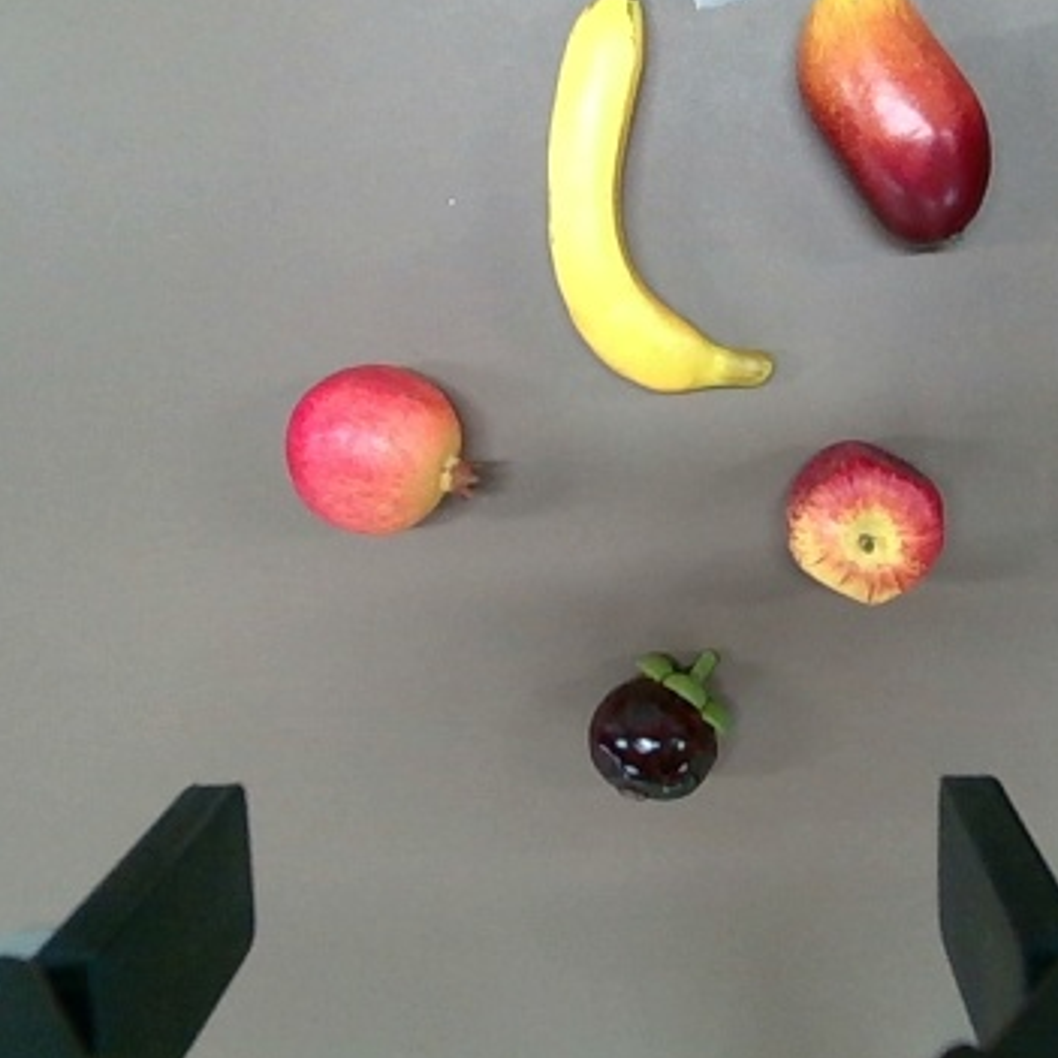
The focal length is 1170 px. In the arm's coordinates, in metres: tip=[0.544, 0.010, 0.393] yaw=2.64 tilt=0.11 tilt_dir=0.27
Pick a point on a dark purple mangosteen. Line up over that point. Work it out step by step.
Dark purple mangosteen: at (658, 733)
Going straight down, the gripper lands at: (717, 364)
Error right in the image ≈ -0.028 m
Error up in the image ≈ -0.166 m
Image right, in the arm's axes = (cos(yaw), sin(yaw)) = (cos(2.64), sin(2.64)) = (-0.877, 0.481)
Image up, in the arm's axes = (-sin(yaw), cos(yaw)) = (-0.481, -0.877)
Move = error right × image right + error up × image up = -0.028 × (-0.877, 0.481) + (-0.166) × (-0.481, -0.877) = (0.104, 0.132) m
New position = tip + move = (0.544, 0.010) + (0.104, 0.132) = (0.648, 0.142) m
Length of the move = √(0.104² + 0.132²) = 0.168 m
Lined up already (within 0.02 m)? 0.168 ≥ 0.02, so no
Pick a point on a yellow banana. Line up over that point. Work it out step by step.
Yellow banana: at (601, 203)
Going straight down, the gripper lands at: (717, 364)
Error right in the image ≈ -0.051 m
Error up in the image ≈ 0.076 m
Image right, in the arm's axes = (cos(yaw), sin(yaw)) = (cos(2.64), sin(2.64)) = (-0.877, 0.481)
Image up, in the arm's axes = (-sin(yaw), cos(yaw)) = (-0.481, -0.877)
Move = error right × image right + error up × image up = -0.051 × (-0.877, 0.481) + 0.076 × (-0.481, -0.877) = (0.008, -0.091) m
New position = tip + move = (0.544, 0.010) + (0.008, -0.091) = (0.552, -0.081) m
Length of the move = √(0.008² + (-0.091)²) = 0.091 m
Lined up already (within 0.02 m)? 0.091 ≥ 0.02, so no
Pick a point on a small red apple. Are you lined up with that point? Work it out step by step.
Small red apple: at (863, 522)
Going straight down, the gripper lands at: (717, 364)
Error right in the image ≈ 0.064 m
Error up in the image ≈ -0.063 m
Image right, in the arm's axes = (cos(yaw), sin(yaw)) = (cos(2.64), sin(2.64)) = (-0.877, 0.481)
Image up, in the arm's axes = (-sin(yaw), cos(yaw)) = (-0.481, -0.877)
Move = error right × image right + error up × image up = 0.064 × (-0.877, 0.481) + (-0.063) × (-0.481, -0.877) = (-0.026, 0.086) m
New position = tip + move = (0.544, 0.010) + (-0.026, 0.086) = (0.518, 0.096) m
Length of the move = √((-0.026)² + 0.086²) = 0.090 m
Lined up (within 0.02 m)? 0.090 ≥ 0.02, so no
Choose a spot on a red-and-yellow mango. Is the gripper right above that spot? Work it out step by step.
Red-and-yellow mango: at (896, 107)
Going straight down, the gripper lands at: (717, 364)
Error right in the image ≈ 0.078 m
Error up in the image ≈ 0.114 m
Image right, in the arm's axes = (cos(yaw), sin(yaw)) = (cos(2.64), sin(2.64)) = (-0.877, 0.481)
Image up, in the arm's axes = (-sin(yaw), cos(yaw)) = (-0.481, -0.877)
Move = error right × image right + error up × image up = 0.078 × (-0.877, 0.481) + 0.114 × (-0.481, -0.877) = (-0.123, -0.062) m
New position = tip + move = (0.544, 0.010) + (-0.123, -0.062) = (0.421, -0.052) m
Length of the move = √((-0.123)² + (-0.062)²) = 0.138 m
Lined up (within 0.02 m)? 0.138 ≥ 0.02, so no
